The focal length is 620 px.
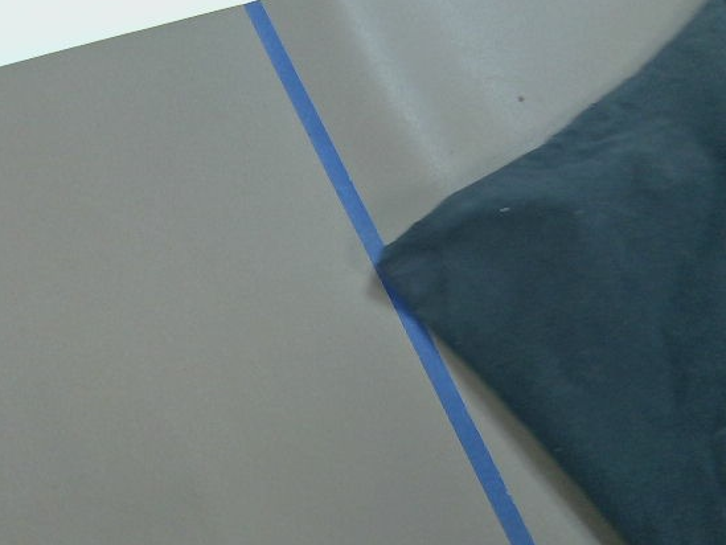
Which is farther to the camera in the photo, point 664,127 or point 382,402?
point 664,127

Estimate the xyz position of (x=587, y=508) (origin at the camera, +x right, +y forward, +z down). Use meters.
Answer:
(0.103, 0.279, 0.108)

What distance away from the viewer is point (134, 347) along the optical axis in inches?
11.11

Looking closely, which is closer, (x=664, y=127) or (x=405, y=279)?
(x=405, y=279)

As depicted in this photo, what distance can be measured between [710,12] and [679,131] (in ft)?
0.341

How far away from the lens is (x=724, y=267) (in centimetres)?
31.9

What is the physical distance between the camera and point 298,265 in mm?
305

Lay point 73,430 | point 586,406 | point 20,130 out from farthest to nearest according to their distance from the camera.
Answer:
point 20,130, point 586,406, point 73,430

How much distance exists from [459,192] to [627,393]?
0.131m

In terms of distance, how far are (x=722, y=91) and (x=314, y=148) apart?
0.829ft

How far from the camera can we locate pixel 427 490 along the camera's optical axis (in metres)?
0.274

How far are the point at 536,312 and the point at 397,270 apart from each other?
0.238 feet

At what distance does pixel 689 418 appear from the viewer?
0.293 metres

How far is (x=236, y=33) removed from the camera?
1.145 ft

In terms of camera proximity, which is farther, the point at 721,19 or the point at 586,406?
the point at 721,19

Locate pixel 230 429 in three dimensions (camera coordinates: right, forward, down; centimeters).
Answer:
(-5.9, 27.4, 7.0)

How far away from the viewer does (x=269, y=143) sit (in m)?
0.327

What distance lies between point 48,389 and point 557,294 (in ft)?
0.797

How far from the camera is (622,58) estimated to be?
0.377 metres

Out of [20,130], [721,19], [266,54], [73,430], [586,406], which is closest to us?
[73,430]

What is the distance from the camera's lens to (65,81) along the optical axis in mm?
326

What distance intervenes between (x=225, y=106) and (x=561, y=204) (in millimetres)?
187

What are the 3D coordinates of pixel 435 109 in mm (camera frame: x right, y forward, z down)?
(41, 347, -92)
